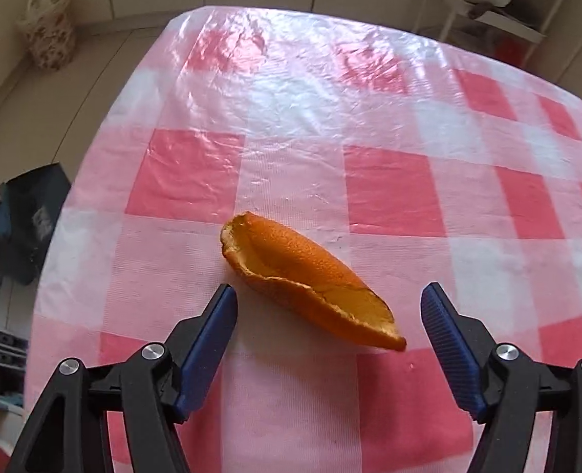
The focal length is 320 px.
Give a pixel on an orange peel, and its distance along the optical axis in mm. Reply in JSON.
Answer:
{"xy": [308, 278], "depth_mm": 113}

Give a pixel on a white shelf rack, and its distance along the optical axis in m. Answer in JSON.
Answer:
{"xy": [502, 24], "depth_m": 0.569}

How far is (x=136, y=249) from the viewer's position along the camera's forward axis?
0.435 feet

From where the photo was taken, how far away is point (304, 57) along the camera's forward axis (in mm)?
203

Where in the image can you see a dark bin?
(32, 217)

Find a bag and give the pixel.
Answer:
(47, 27)

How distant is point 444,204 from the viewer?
0.527 feet

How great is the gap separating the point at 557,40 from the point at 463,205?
979 millimetres

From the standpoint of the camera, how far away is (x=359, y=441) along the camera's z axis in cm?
10.7

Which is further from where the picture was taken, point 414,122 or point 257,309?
point 414,122

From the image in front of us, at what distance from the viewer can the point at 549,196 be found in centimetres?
17.3

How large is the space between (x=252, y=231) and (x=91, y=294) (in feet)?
0.266

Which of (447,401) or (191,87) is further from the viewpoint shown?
(191,87)

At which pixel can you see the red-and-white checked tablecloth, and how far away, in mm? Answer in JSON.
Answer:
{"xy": [380, 130], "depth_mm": 179}

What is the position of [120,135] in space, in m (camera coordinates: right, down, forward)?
(-0.101, -0.056, 0.158)

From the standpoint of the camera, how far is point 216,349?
0.100 metres

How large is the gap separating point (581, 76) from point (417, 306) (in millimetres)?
957

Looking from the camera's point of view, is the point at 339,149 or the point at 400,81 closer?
the point at 339,149

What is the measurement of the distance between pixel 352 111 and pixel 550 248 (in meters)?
0.160

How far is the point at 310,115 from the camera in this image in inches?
7.01

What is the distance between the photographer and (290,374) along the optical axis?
0.118 metres

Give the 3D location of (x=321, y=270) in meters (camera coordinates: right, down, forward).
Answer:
(0.011, 0.013, 0.116)
